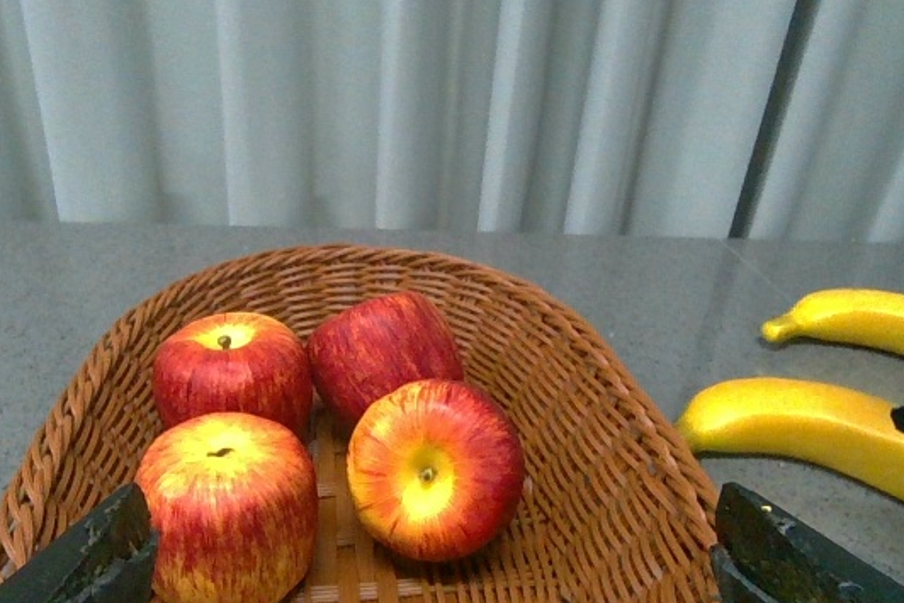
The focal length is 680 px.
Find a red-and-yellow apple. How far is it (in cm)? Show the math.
Location: (230, 362)
Opposite edges: (153, 365), (309, 377)
Apparent size = √((309 - 153)² + (377 - 365)²) = 156 px
Physical size ≈ 6.8 cm
Depth = focal length × physical size / apparent size = 680 × 6.8 / 156 = 29.6 cm
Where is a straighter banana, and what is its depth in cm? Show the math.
Location: (845, 430)
Opposite edges: (791, 456), (808, 382)
Apparent size = √((808 - 791)² + (456 - 382)²) = 76 px
Physical size ≈ 4.0 cm
Depth = focal length × physical size / apparent size = 680 × 4.0 / 76 = 35.8 cm
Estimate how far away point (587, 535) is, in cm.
26.9
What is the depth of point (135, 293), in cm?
51.4
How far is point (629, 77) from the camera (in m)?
0.578
